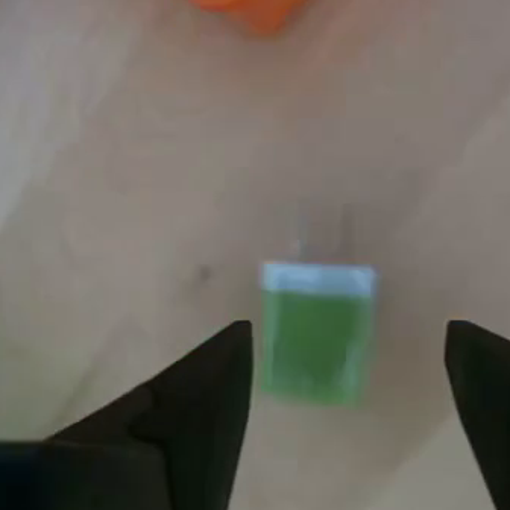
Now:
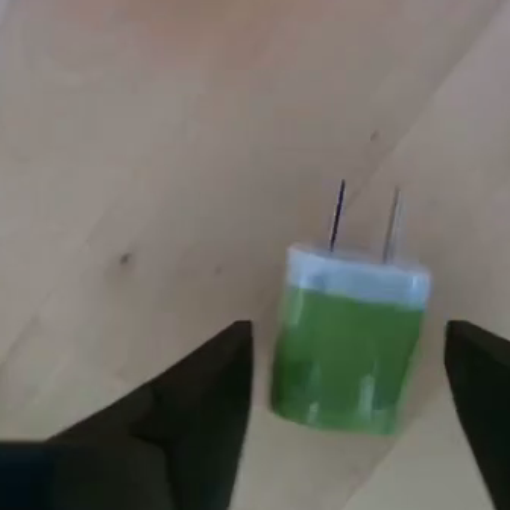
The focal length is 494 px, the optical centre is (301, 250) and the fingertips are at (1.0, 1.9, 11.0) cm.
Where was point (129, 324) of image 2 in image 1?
[201, 325]
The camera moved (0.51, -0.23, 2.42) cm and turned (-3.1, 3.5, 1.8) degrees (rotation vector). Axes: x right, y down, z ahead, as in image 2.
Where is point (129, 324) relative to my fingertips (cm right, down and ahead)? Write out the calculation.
Same point in image 1: (201, 325)
Lens distortion: small
With the camera's turn undone = (201, 325) rotated by (3.1, -3.5, -1.8) degrees = (172, 302)
Disparity in x = 172 − 129 = 43 px
Pixels from centre = 172 − 301 = -129 px
Depth = (focal length × move right − pixels from centre × move ahead) ÷ disparity = (494 × 0.51 − (-129) × 2.42) ÷ 43 = (251.94 − (-312.18)) ÷ 43 = 564.12 ÷ 43 = 13.1 cm
Right of the camera = (x − centre x) × depth ÷ focal length = (129 − 301) × 13.1 ÷ 494 = -4.6 cm
Down from the camera = (y − centre y) × depth ÷ focal length = (324 − 250) × 13.1 ÷ 494 = 2.0 cm
Offset = (right, down, depth) − fingertips = (-4.6, 2.0, 13.1) − (1.0, 1.9, 11.0) = (-5.6, 0.1, 2.1) cm
Is that point where the fingertips would close? no
